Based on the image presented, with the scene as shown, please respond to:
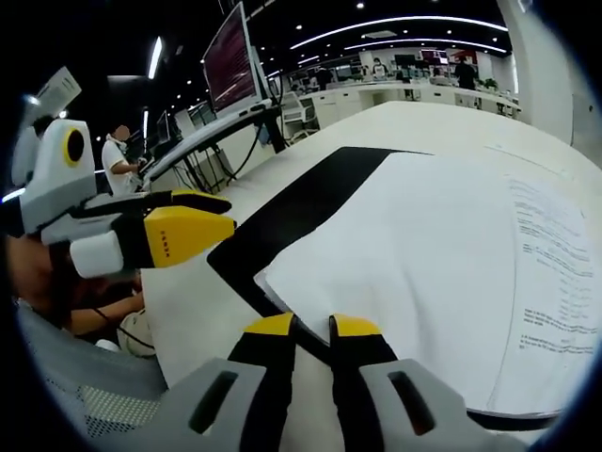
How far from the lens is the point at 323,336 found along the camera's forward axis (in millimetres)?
114

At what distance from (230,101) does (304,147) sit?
22.3cm

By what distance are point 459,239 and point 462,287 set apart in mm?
47

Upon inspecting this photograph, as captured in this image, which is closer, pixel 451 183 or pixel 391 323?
pixel 391 323

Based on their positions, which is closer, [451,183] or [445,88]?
[451,183]

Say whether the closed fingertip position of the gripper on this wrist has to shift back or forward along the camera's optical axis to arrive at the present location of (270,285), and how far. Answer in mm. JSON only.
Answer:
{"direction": "forward", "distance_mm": 24}

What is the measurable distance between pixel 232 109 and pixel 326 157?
27.6 centimetres

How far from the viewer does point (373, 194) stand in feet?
0.71

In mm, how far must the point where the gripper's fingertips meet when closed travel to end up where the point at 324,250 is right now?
67

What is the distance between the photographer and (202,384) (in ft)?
0.14

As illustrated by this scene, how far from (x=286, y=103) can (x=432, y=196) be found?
324.6cm

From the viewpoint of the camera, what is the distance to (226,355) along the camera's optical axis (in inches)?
4.77

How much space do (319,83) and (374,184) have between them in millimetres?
5075

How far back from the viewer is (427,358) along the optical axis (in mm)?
80

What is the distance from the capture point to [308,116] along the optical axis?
9.008ft

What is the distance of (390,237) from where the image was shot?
6.30 inches

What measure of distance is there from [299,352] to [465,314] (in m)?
0.11

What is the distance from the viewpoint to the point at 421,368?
1.92 inches

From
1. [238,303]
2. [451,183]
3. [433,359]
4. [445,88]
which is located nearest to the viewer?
[433,359]

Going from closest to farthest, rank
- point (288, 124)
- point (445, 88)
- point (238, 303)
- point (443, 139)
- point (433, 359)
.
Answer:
point (433, 359) < point (238, 303) < point (443, 139) < point (445, 88) < point (288, 124)

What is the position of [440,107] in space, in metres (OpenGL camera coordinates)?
(0.538, 0.503, -0.560)

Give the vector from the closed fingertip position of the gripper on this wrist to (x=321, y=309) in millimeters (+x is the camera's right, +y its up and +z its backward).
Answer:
(5, 8, -4)

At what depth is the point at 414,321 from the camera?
100 millimetres

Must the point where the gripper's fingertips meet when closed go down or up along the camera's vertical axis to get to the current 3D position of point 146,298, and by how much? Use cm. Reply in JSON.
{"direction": "down", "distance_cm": 3.2}

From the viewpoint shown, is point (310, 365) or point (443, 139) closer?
point (310, 365)

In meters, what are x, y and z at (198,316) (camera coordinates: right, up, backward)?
(-0.106, -0.082, -0.156)

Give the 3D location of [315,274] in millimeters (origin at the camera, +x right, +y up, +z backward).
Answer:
(5, -34, -154)
